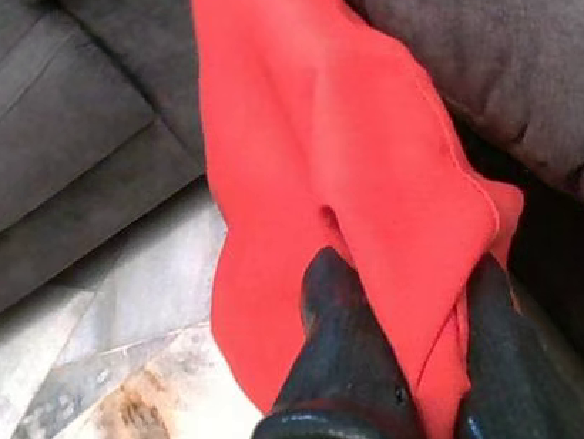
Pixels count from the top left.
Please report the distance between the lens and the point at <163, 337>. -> 91.5 centimeters
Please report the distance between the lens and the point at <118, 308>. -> 100.1 centimeters
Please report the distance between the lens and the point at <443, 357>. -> 5.9 centimeters
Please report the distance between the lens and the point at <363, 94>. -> 11.2 centimeters
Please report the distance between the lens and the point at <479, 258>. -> 6.8 centimeters
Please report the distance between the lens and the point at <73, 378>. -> 95.4 centimeters
